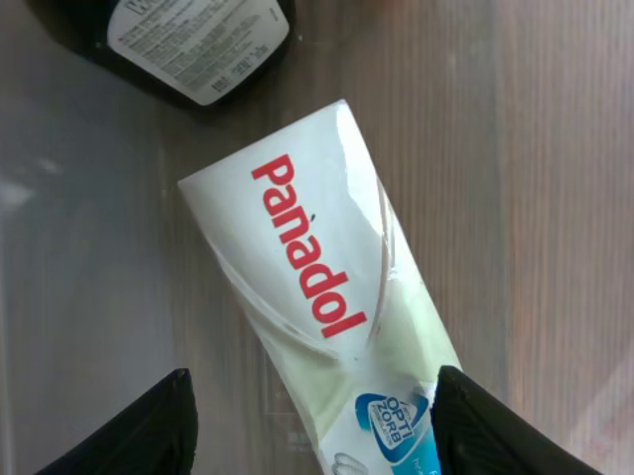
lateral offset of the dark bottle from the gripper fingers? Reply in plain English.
3.0 centimeters left to line up with the dark bottle.
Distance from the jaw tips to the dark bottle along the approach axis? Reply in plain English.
4.3 centimeters.
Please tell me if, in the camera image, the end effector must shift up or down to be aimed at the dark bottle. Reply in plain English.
It's up.
